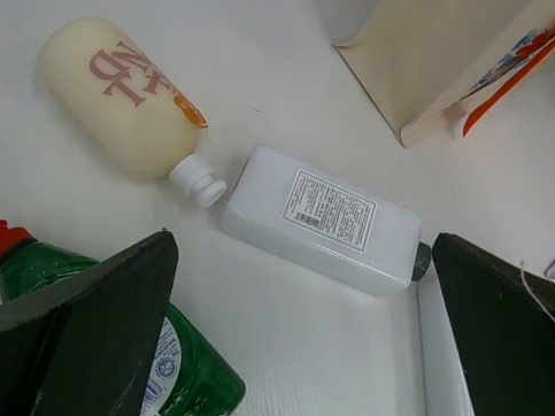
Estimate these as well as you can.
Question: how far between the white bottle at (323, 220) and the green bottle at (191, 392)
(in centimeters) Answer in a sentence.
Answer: The white bottle at (323, 220) and the green bottle at (191, 392) sit about 15.9 centimeters from each other.

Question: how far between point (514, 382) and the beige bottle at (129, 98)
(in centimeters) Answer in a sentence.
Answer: Point (514, 382) and the beige bottle at (129, 98) sit about 30.9 centimeters from each other.

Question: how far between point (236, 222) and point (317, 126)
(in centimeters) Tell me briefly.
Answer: Point (236, 222) and point (317, 126) sit about 15.1 centimeters from each other.

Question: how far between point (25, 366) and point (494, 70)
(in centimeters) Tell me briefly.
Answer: Point (25, 366) and point (494, 70) sit about 44.7 centimeters from each other.

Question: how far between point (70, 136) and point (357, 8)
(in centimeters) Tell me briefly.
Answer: Point (70, 136) and point (357, 8) sit about 36.3 centimeters from each other.

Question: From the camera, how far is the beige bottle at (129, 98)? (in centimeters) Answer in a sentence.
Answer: Relative to the camera, the beige bottle at (129, 98) sits at a depth of 33.1 centimeters.

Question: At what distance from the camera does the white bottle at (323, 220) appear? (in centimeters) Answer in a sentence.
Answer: The white bottle at (323, 220) lies at roughly 36.6 centimeters from the camera.

